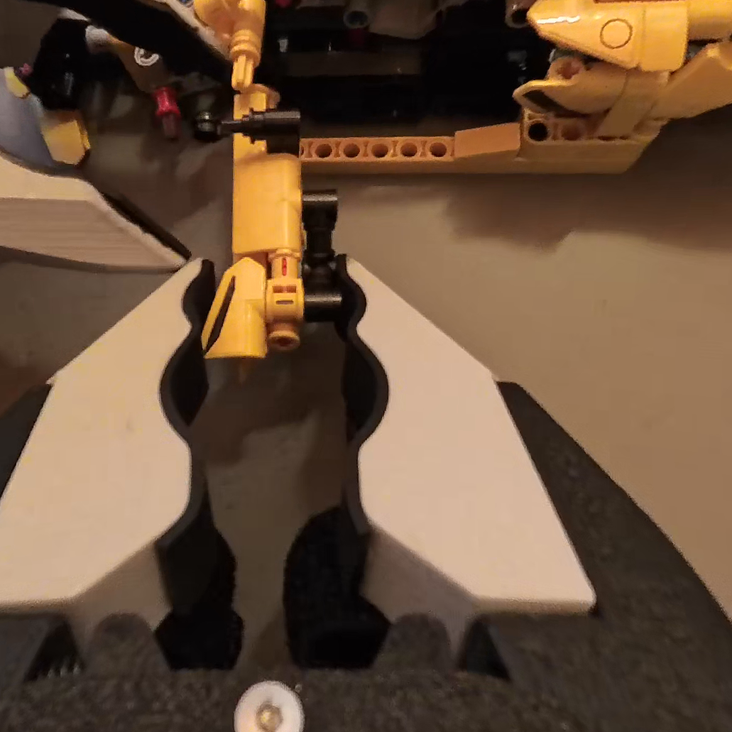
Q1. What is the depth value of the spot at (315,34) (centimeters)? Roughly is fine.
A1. about 14 centimeters

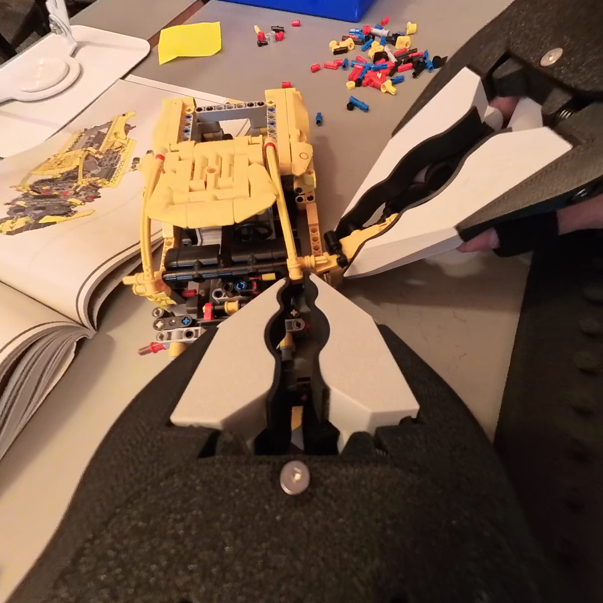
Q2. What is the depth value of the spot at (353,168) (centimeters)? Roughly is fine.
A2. about 22 centimeters

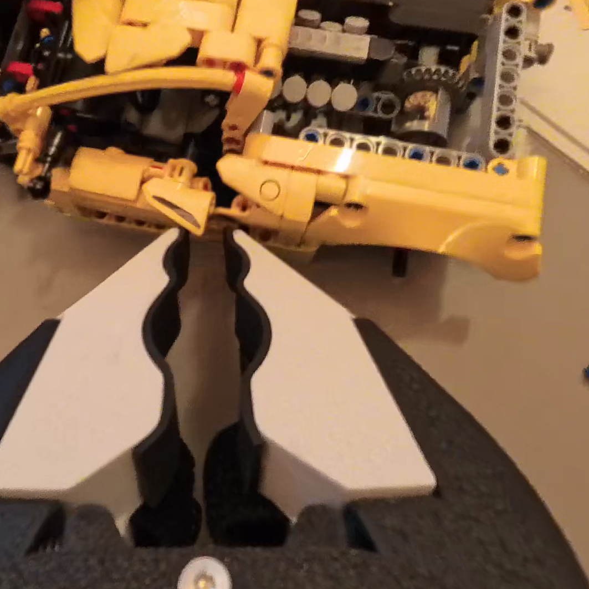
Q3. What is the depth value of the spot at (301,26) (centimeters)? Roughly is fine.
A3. about 15 centimeters

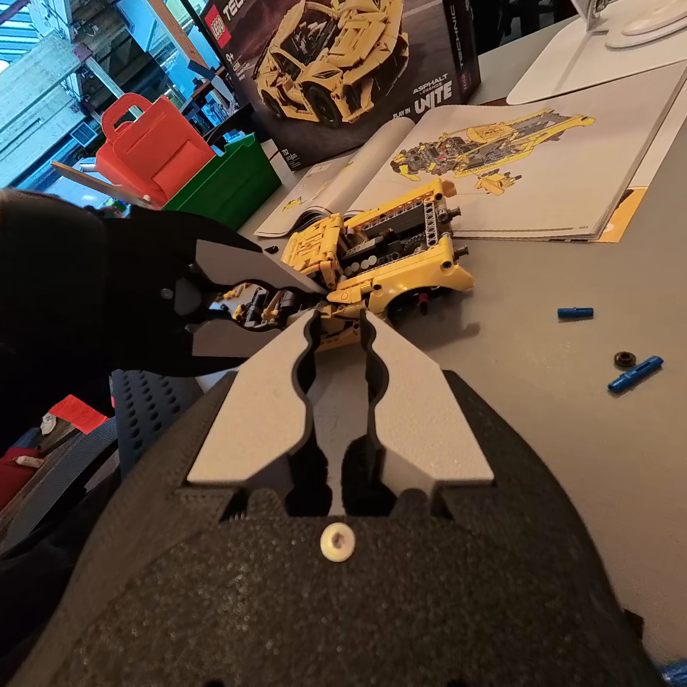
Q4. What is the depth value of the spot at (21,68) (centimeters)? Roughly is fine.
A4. about 446 centimeters

